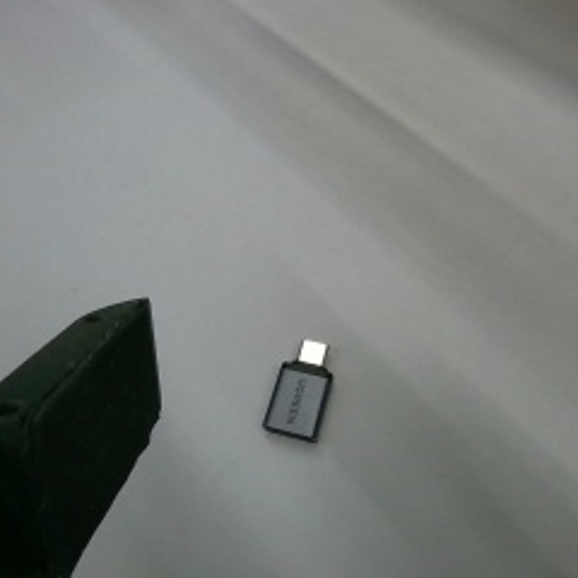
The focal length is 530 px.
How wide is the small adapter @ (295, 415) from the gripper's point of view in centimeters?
around 1.3 centimetres
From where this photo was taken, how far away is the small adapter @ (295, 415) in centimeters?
around 13.6 centimetres
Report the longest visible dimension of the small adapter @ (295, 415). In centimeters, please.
around 2.6 centimetres
